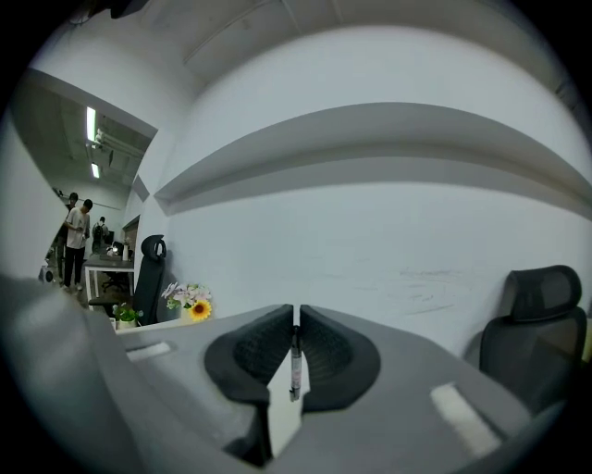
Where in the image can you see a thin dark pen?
[294, 366]

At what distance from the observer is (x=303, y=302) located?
40.7 cm

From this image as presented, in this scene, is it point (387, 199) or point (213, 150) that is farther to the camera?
point (213, 150)

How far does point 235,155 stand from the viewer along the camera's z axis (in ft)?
1.608

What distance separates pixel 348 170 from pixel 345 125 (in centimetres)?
13.8

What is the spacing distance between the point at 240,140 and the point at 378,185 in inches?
18.64

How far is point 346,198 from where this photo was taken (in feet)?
1.309

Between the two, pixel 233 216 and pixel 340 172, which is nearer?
pixel 340 172

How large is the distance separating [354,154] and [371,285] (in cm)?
41.0

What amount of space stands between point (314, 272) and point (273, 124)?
1.520ft

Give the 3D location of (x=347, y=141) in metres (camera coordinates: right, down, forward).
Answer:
(0.166, -0.313, 0.393)

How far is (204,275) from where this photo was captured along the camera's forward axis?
1.995 feet

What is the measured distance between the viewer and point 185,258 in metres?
0.706

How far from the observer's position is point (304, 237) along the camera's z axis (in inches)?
17.11

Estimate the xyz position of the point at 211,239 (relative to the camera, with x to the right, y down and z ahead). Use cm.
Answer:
(-41.4, 1.4, 61.6)

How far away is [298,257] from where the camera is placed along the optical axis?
434 mm

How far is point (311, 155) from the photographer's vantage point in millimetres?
464

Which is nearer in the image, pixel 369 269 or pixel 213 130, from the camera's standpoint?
pixel 369 269
